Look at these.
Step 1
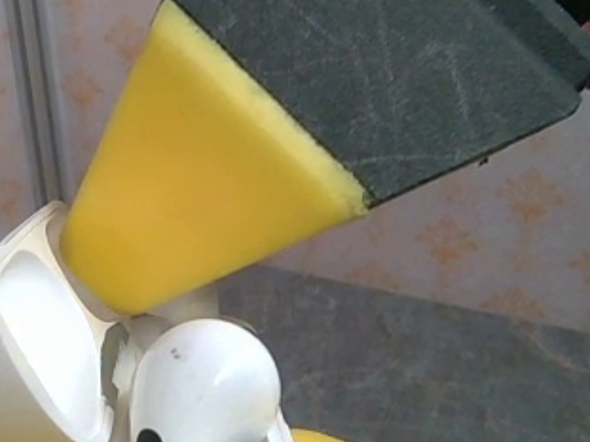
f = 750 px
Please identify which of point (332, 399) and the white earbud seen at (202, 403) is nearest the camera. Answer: The white earbud seen at (202, 403)
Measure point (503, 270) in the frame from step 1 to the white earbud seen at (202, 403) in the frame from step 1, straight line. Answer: 724mm
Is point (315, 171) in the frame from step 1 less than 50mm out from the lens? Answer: No
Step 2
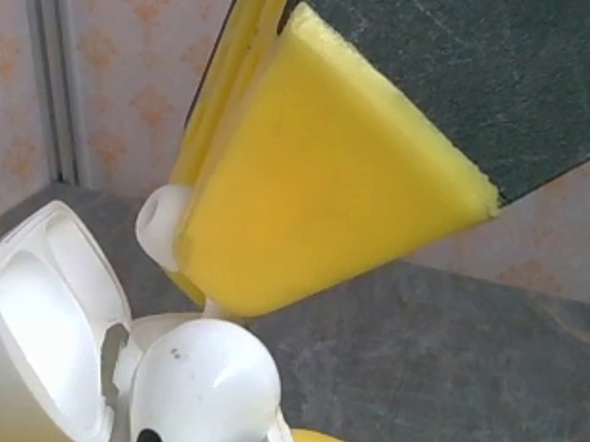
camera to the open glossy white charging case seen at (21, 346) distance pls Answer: 66mm
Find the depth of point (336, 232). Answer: 96mm
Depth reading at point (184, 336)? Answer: 75mm
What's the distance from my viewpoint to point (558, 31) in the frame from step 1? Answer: 107mm
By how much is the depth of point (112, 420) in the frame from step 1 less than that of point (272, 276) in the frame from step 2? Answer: 27mm
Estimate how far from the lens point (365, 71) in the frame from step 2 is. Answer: 88mm
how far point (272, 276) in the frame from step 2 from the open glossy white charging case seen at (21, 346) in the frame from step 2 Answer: 41mm
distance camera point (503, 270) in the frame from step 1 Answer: 764mm
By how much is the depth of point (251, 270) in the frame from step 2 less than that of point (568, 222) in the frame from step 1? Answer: 624mm
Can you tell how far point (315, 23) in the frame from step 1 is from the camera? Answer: 90mm
